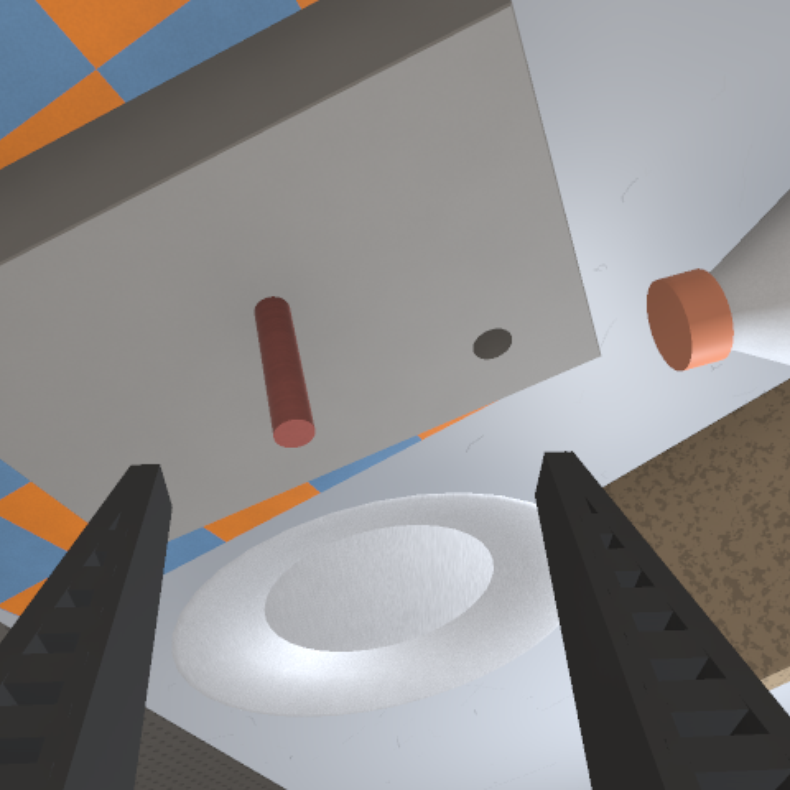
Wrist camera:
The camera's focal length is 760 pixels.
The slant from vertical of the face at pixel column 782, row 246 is 1 degree.
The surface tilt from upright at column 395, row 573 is 90 degrees.
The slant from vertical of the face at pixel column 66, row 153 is 0 degrees.
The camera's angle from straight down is 48 degrees.
